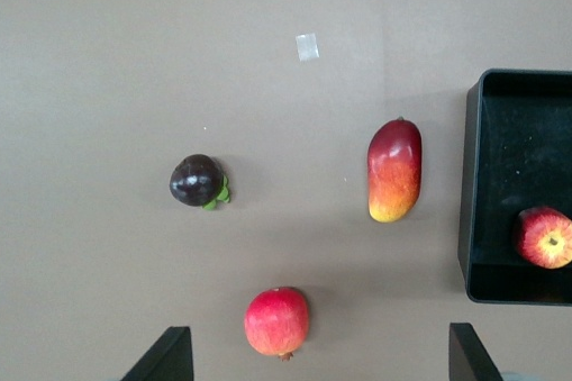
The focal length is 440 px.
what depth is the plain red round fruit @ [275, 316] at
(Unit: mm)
505 millimetres from the camera.
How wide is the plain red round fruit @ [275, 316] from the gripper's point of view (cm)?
About 7.6 centimetres, judging by the image.
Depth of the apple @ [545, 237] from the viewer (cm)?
About 47.6 centimetres from the camera.
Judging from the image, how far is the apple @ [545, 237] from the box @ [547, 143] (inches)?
4.7 inches or so.
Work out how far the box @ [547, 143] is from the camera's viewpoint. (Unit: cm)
Close to 52.6 centimetres.
